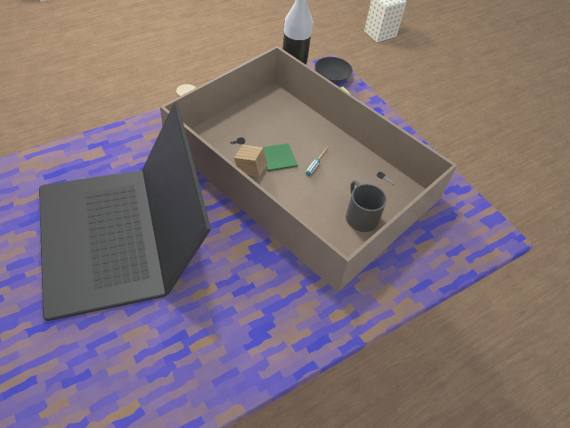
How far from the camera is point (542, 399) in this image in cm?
175.7

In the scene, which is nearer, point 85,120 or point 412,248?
point 412,248

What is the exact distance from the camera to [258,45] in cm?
283.2

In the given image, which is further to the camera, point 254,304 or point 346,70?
point 346,70

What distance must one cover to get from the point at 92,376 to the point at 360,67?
7.293 ft

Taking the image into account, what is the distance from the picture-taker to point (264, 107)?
4.919 feet

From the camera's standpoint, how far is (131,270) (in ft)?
3.696

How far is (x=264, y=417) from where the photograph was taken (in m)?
1.643

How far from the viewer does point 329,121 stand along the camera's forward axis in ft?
4.875

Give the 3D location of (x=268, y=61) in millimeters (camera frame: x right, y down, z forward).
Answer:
(-46, -425, 1489)

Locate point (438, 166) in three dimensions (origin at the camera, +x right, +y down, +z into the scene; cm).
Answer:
(37.0, -11.5, 128.8)

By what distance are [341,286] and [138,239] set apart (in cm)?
45.5

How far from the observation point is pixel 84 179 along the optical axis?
126.9 centimetres

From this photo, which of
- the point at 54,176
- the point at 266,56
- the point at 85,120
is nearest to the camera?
the point at 54,176

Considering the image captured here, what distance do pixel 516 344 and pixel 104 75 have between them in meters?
2.137

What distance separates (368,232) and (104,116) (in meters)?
1.596

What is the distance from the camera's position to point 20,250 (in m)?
1.149

